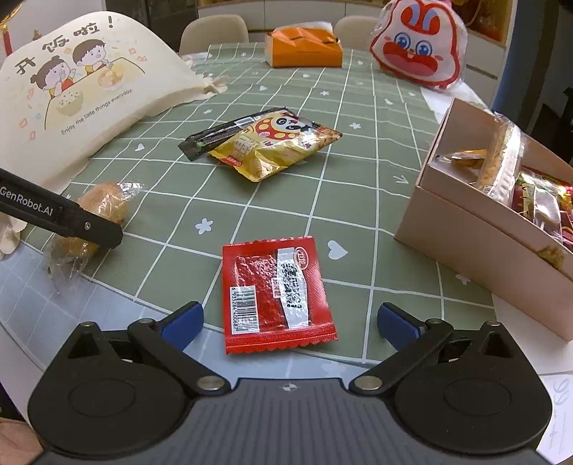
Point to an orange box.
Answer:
(304, 49)

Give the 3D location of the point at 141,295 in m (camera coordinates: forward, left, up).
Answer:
(0.160, 0.102, -0.037)

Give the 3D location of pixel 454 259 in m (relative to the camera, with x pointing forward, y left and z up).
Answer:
(0.165, -0.117, -0.012)

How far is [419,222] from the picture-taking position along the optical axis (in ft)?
0.548

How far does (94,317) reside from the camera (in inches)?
5.78

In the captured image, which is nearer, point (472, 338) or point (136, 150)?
point (472, 338)

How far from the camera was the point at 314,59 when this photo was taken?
0.465 m

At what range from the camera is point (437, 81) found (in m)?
0.416

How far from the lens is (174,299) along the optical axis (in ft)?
0.525

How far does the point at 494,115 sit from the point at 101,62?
0.524 m

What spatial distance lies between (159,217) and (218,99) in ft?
0.825

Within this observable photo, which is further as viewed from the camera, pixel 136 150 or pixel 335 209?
pixel 136 150

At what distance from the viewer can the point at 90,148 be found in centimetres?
26.1

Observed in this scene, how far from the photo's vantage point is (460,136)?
256mm

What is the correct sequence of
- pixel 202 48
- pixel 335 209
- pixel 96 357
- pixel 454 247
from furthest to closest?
pixel 202 48
pixel 335 209
pixel 454 247
pixel 96 357

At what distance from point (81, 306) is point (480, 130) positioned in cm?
43.2

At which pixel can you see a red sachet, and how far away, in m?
(276, 292), 0.157 m

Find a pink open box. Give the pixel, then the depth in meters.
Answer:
[501,221], 0.125 meters

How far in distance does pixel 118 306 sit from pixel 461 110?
1.266 feet

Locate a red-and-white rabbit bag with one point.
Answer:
(419,47)

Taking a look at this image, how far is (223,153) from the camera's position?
24.8 cm
